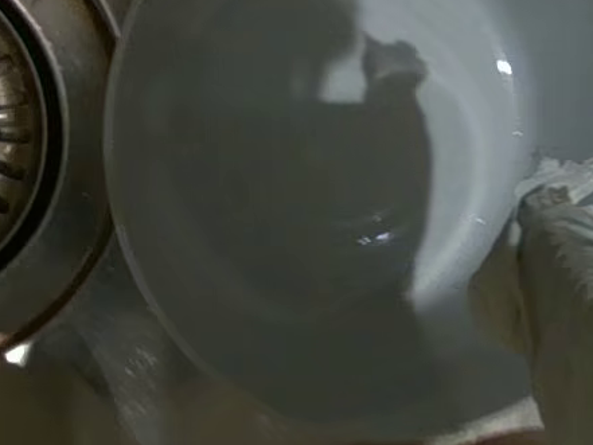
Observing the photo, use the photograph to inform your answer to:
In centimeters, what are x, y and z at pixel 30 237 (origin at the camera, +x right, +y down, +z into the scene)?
(-6.5, 0.3, 20.3)

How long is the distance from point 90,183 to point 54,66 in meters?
0.029

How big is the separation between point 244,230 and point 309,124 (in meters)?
0.032

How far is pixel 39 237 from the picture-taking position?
203 millimetres

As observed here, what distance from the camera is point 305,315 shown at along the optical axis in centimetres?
22.5

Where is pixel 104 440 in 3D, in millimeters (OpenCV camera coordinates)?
(-51, 57, 219)

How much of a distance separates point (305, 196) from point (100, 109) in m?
0.056

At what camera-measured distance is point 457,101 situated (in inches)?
9.29

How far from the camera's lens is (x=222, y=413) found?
9.14 inches

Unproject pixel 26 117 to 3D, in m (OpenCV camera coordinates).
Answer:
(-0.065, -0.025, 0.201)

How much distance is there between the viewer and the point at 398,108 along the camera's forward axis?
23.0cm

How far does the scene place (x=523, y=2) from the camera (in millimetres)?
228

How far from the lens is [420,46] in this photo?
0.231m

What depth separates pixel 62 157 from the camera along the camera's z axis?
0.669ft

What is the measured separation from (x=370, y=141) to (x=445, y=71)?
0.028m

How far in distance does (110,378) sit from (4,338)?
3.1cm

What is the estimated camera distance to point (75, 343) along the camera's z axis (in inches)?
8.35

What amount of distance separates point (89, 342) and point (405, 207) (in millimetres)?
89
